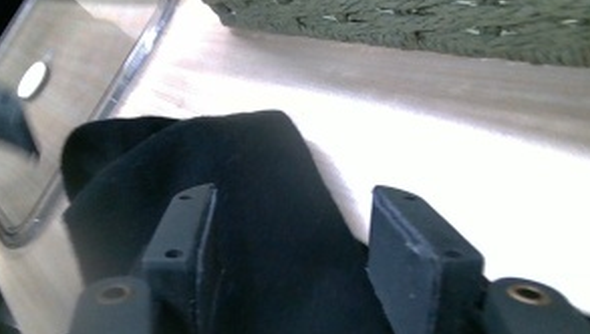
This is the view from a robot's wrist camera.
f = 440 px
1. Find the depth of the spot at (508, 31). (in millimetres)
About 130 millimetres from the camera.
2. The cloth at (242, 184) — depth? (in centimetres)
Maybe 14.4 centimetres.
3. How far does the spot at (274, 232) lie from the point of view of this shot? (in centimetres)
Approximately 12.5 centimetres.
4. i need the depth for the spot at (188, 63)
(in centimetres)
24.2 centimetres, roughly.
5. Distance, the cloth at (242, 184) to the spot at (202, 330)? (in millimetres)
Roughly 78 millimetres.
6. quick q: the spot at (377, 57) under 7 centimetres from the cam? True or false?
false
